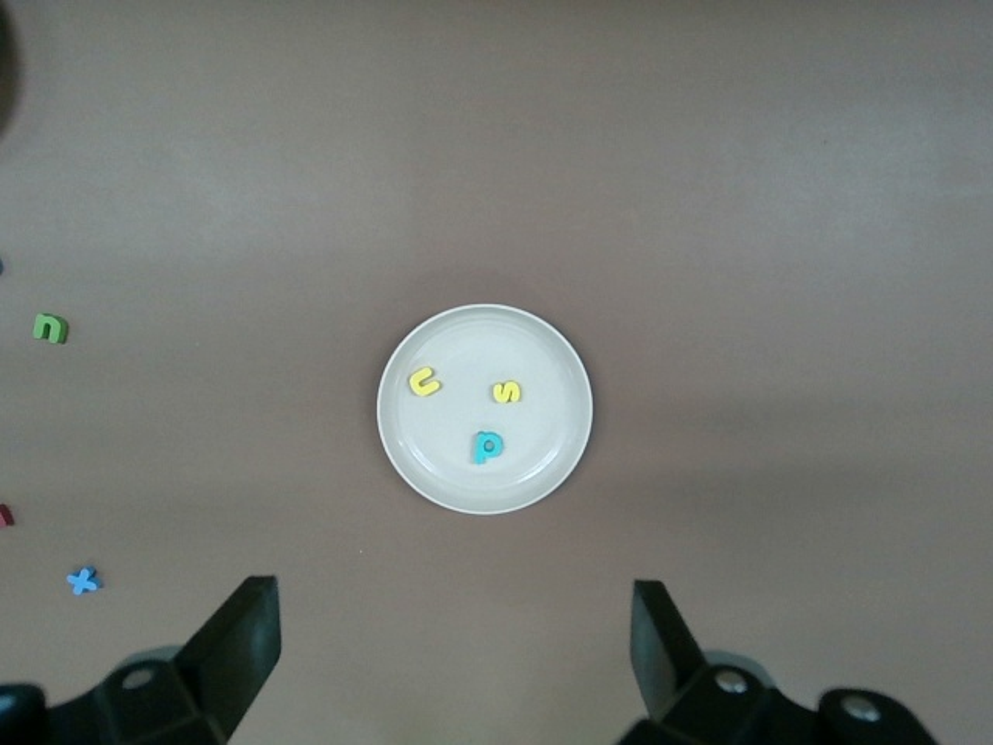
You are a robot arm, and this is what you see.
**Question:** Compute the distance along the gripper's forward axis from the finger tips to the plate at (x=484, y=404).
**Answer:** 406 millimeters ahead.

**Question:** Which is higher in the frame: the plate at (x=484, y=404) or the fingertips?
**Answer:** The plate at (x=484, y=404) is higher in the frame.

